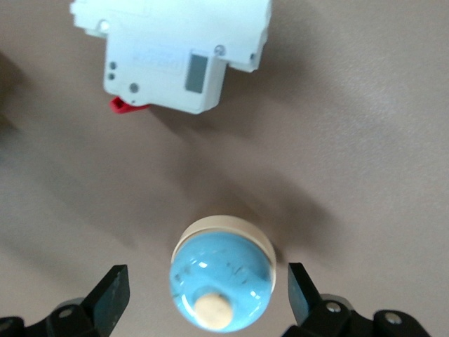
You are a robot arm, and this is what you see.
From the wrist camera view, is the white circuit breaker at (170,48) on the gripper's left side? yes
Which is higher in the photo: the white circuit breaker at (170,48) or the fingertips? the white circuit breaker at (170,48)
